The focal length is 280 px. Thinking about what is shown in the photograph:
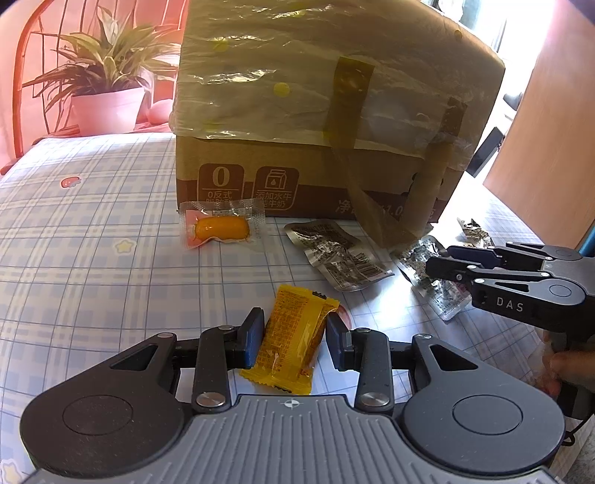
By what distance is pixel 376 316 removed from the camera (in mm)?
190

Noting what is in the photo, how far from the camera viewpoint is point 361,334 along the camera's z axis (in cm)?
10.1

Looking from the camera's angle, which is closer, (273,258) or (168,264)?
(168,264)

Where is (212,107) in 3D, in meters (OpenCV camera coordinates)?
(-0.054, -0.094, 0.158)

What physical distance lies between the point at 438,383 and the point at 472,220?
0.329m

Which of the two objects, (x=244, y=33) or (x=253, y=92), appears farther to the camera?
(x=253, y=92)

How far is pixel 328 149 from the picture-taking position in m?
0.201

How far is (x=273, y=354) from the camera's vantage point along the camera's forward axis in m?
0.134

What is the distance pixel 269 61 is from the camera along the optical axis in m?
0.143

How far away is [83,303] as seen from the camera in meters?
0.141

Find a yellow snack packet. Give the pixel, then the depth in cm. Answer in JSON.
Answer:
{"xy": [294, 357], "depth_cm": 13.3}

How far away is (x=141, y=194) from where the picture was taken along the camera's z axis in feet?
0.763

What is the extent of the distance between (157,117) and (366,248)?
447 millimetres

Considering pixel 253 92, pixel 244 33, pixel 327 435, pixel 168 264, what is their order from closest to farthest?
pixel 327 435, pixel 244 33, pixel 253 92, pixel 168 264

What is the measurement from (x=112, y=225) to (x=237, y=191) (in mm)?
112

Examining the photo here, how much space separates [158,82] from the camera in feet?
1.256

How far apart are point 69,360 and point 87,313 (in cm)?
3.5

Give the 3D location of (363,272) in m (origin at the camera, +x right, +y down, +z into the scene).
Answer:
(0.054, 0.018, 0.210)

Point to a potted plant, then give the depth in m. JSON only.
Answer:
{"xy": [108, 82], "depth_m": 0.325}
